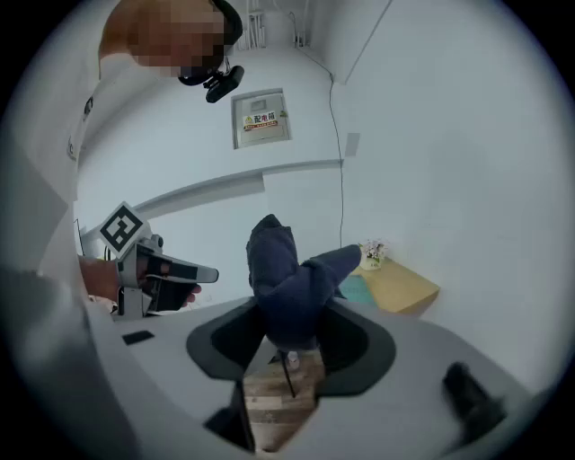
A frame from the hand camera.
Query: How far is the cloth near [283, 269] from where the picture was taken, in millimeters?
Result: Depth: 99 millimeters.
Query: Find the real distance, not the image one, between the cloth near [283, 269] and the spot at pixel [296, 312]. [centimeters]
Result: 3.1 centimeters
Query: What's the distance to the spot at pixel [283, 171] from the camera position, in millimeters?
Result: I'd estimate 1044 millimeters.
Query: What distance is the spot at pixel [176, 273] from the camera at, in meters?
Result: The camera is 0.154 meters from the spot at pixel [176, 273].
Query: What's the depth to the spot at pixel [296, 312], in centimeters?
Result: Depth: 8.0 centimeters.
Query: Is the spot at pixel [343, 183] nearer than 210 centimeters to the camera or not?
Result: yes
